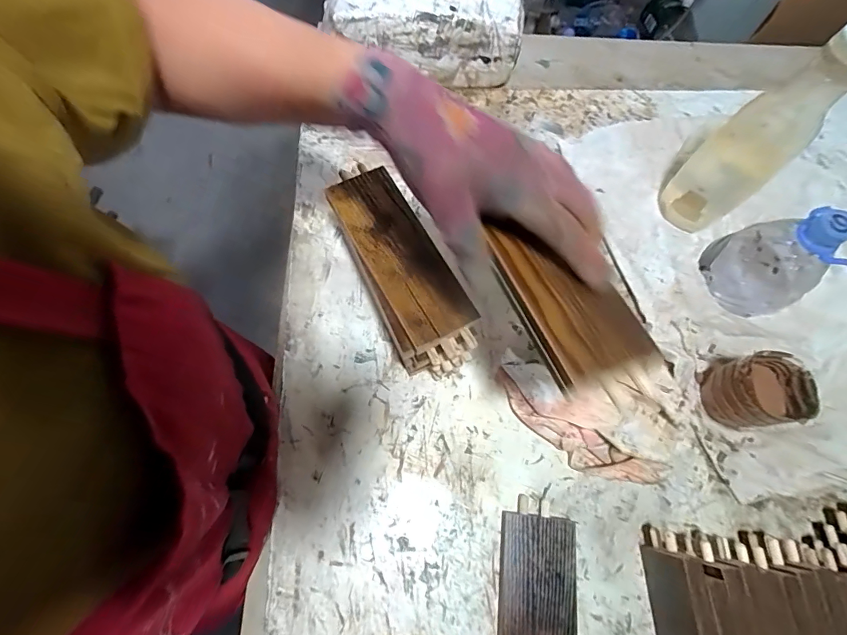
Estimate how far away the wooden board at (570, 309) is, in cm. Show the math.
Edge pixels: (499, 219), (607, 388)
Real size ~ 12.1 cm
Apparent size = sqrt((607 - 499)**2 + (388 - 219)**2) = 201 px
Focal length ~ 420 px
Depth = focal length * real size / apparent size = 420 * 12.1 / 201 = 25.3 cm
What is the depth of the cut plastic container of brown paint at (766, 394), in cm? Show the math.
Edge pixels: (699, 395), (816, 383)
Real size ~ 11.3 cm
Apparent size = sqrt((816 - 699)**2 + (395 - 383)**2) = 118 px
Depth = focal length * real size / apparent size = 420 * 11.3 / 118 = 40.2 cm
